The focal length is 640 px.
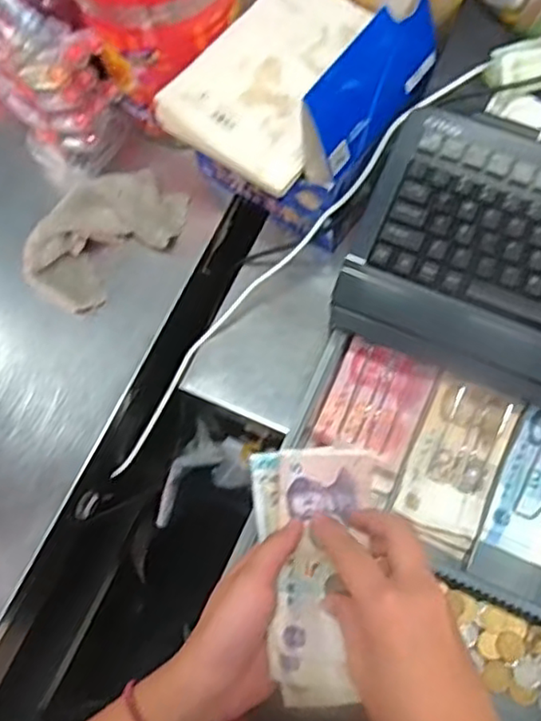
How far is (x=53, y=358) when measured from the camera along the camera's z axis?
2.054 feet

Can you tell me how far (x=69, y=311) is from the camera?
63.8 cm

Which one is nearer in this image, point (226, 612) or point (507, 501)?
point (226, 612)

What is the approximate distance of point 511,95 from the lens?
1.721 ft

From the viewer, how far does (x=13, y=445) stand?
23.45 inches

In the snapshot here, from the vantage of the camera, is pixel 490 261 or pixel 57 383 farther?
pixel 57 383

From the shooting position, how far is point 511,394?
494 millimetres

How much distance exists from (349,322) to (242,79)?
9.44 inches

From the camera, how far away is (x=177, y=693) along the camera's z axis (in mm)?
366

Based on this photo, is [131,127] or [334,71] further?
[131,127]

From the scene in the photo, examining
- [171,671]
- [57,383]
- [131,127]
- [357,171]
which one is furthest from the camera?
[131,127]

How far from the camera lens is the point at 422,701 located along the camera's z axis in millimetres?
304

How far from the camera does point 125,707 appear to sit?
37.0cm

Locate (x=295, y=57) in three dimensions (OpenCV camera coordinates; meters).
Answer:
(0.024, -0.270, 0.574)

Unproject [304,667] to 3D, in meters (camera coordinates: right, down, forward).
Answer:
(0.022, 0.189, 0.389)

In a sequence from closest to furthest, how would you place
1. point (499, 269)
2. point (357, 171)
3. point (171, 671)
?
point (171, 671) < point (499, 269) < point (357, 171)

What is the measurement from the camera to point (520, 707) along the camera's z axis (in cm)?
44.5

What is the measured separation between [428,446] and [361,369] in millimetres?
85

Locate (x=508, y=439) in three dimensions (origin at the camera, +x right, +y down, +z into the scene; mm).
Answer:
(191, 63, 499)

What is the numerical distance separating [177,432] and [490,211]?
18.26 inches

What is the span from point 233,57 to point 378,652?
497 mm

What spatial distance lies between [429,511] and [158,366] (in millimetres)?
292

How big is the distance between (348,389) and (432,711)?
27.8 cm
